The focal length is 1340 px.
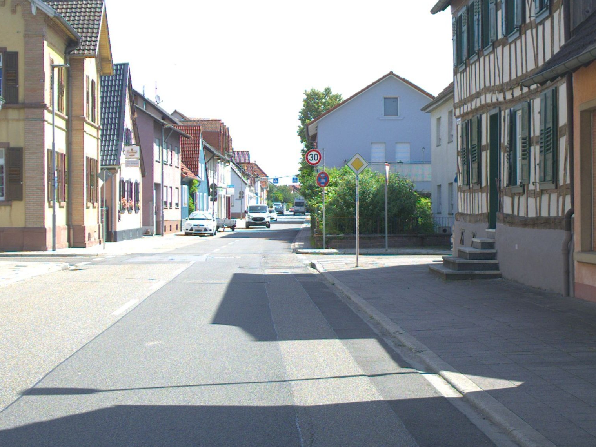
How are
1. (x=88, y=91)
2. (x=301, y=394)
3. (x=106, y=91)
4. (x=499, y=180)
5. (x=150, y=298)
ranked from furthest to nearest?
(x=106, y=91), (x=88, y=91), (x=499, y=180), (x=150, y=298), (x=301, y=394)

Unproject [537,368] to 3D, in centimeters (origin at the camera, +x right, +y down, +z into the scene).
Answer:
(221, 133, 1244)

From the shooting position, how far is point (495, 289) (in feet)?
75.9

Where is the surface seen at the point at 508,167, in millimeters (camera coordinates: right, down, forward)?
(4362, -1160, 27923)

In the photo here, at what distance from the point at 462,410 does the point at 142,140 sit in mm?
59518

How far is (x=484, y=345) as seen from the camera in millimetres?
14525

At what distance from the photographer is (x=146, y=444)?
8524mm

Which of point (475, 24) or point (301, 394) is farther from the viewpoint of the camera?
point (475, 24)

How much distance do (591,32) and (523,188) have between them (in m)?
5.85

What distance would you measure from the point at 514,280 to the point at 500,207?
335 centimetres

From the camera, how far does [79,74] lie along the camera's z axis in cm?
5256

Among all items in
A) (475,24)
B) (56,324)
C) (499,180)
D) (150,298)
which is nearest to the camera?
(56,324)

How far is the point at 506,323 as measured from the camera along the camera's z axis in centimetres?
1676

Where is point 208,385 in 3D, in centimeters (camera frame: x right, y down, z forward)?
(-76, 136, 1137)

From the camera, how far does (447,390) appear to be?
1134cm

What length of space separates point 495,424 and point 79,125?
44.4 metres

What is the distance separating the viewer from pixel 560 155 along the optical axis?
2195cm

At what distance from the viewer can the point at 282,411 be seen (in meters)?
10.0

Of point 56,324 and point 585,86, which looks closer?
point 56,324

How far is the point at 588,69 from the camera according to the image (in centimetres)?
1685

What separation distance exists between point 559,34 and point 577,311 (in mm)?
5783

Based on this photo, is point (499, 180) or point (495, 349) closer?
point (495, 349)

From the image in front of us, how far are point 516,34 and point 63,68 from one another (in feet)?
82.7
